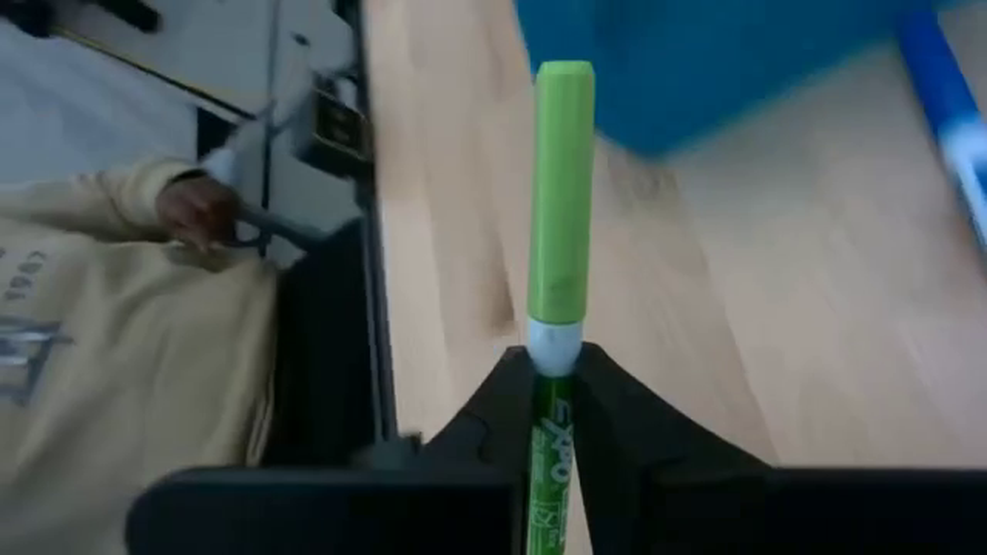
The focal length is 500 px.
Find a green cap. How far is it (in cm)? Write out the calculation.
Position in the image: (563, 133)
Opposite edges: (556, 323), (567, 63)
Size in the image = √((567 - 556)² + (323 - 63)²) = 260 px
Actual size ≈ 4.3 cm
Distance from the camera = focal length × actual size / size in the image = 500 × 4.3 / 260 = 8.3 cm
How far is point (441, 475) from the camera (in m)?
0.035
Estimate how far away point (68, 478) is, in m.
0.417
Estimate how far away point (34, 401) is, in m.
0.426
